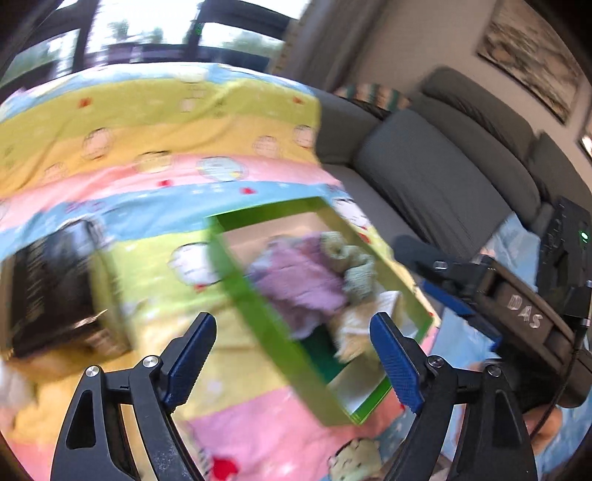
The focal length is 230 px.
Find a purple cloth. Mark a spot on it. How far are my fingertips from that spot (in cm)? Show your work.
Where the fingertips would meet: pixel (293, 312), depth: about 13.1 cm
Purple cloth: pixel (291, 273), depth: about 24.0 cm
Ahead = object depth - fingertip depth = 24.0 - 13.1 = 10.9 cm
Right of the fingertips: about -0.2 cm
Down from the fingertips: about -1.4 cm
Total distance = sqrt(ahead^2 + right^2 + down^2) = sqrt(10.9^2 + (-0.2)^2 + (-1.4)^2) = 11.0 cm
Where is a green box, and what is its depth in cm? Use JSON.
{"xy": [288, 355], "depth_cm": 20.2}
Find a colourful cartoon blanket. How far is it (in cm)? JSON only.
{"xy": [147, 151], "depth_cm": 38.5}
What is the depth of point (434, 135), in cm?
63.8
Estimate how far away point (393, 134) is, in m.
0.70
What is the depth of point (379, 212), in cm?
63.1
